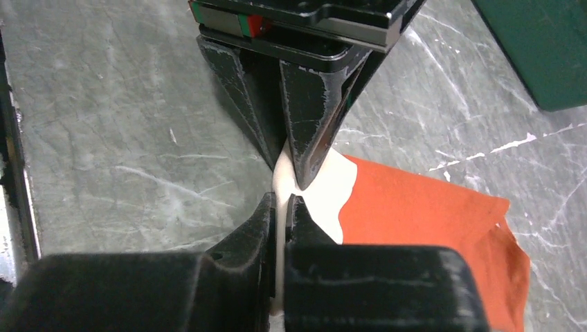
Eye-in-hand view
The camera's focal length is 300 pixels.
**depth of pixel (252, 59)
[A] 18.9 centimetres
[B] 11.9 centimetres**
B

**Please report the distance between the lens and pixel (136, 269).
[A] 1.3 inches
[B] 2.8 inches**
A

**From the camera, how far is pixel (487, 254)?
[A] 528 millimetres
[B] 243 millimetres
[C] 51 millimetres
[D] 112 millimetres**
B

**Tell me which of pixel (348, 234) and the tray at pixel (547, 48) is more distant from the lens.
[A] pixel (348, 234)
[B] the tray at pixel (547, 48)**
B

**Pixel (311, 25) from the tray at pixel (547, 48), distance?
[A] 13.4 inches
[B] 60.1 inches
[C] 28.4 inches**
A

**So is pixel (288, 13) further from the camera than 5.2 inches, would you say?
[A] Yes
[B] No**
B

